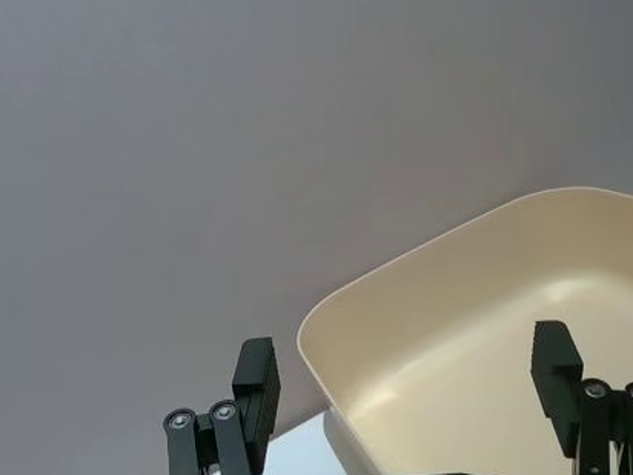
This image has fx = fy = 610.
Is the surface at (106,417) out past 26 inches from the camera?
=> No
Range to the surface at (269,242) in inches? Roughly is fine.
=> About 15 inches
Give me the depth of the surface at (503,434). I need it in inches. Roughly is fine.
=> About 14 inches
